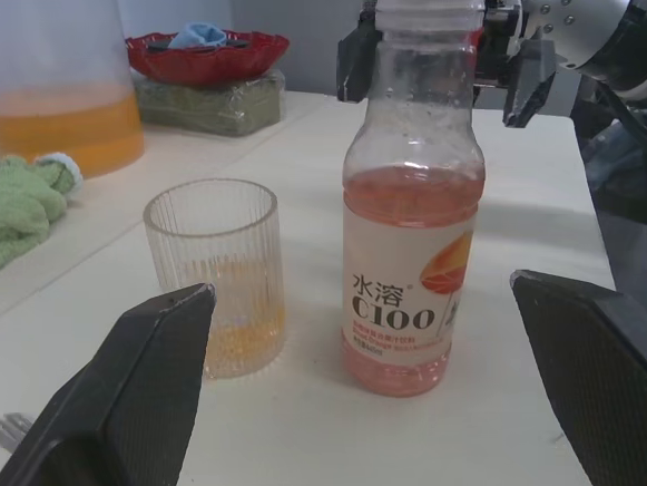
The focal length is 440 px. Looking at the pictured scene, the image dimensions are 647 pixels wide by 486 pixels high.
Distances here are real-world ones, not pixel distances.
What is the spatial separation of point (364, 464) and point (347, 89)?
16.9cm

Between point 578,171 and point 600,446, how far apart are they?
0.509m

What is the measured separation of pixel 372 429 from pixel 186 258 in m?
0.125

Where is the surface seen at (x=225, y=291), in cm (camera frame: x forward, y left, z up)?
(22.1, 4.9, -2.4)

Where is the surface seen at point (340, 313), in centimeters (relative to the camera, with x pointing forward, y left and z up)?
(29.6, -1.1, -4.8)

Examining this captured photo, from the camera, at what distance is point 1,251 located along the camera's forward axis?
13.46 inches

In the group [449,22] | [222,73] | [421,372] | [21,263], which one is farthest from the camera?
[222,73]

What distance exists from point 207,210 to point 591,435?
8.83 inches

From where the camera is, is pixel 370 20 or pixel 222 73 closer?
pixel 370 20

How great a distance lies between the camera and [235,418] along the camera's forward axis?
226 millimetres

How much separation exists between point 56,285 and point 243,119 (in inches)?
13.53

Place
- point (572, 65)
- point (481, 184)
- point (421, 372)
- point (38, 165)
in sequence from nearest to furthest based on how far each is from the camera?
1. point (481, 184)
2. point (421, 372)
3. point (572, 65)
4. point (38, 165)

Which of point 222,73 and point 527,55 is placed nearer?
point 527,55

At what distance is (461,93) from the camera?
17.9 centimetres

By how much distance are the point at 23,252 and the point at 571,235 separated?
0.462m

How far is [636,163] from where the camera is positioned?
1133 mm

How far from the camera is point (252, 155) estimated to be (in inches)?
21.77

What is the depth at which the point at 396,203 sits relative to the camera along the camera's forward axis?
0.192 meters

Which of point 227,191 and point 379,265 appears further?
point 227,191

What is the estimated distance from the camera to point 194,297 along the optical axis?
88 millimetres

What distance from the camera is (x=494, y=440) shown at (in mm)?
210

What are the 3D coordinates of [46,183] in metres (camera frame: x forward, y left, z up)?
(0.388, 0.245, 0.053)

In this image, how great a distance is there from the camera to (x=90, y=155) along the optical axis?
0.478m
